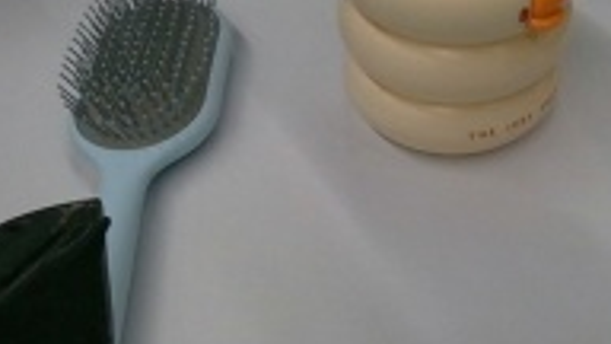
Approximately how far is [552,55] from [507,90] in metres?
0.02

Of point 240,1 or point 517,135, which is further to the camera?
point 240,1

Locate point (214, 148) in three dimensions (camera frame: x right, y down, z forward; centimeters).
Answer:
(-4.2, -1.1, 33.6)

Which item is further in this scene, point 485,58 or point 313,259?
point 313,259

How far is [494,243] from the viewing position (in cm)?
28.1

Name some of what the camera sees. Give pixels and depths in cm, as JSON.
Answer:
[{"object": "holder", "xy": [459, 4], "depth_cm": 24.7}]

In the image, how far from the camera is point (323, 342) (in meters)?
0.27

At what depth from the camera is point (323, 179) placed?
31.5 centimetres

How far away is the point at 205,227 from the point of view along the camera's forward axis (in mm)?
307

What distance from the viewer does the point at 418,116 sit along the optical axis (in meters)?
0.30

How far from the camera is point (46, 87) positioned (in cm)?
37.9

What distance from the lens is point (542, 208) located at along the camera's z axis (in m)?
0.29

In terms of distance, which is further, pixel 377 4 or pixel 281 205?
pixel 281 205

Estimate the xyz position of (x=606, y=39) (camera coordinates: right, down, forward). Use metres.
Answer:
(0.159, -0.070, 0.351)

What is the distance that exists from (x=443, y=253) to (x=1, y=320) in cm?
22.9

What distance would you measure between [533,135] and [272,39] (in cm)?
15.1

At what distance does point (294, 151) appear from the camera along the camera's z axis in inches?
12.94

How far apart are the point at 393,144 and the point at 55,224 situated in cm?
25.0
